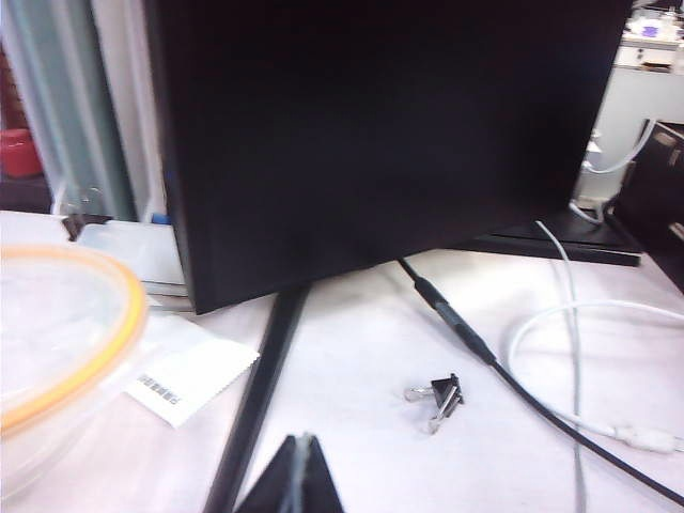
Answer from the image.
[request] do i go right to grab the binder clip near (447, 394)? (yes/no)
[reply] yes
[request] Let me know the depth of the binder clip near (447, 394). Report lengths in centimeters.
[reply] 29.8 cm
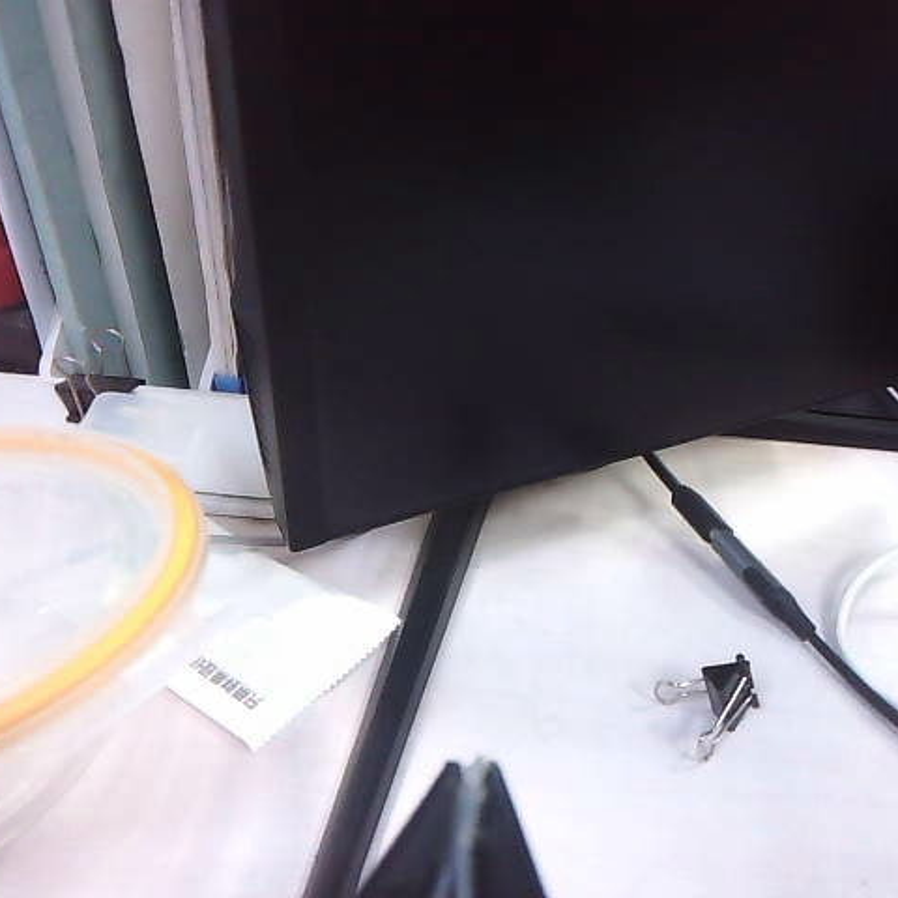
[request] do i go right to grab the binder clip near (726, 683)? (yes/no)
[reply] yes
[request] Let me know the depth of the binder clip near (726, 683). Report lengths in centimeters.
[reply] 29.9 cm
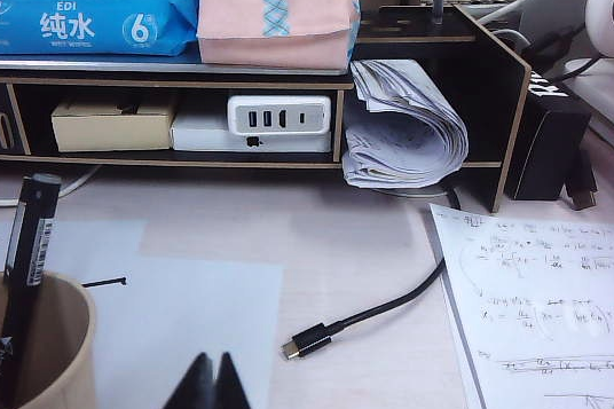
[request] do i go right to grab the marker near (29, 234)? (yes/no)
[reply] no
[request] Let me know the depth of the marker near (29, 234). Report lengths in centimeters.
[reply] 20.3 cm
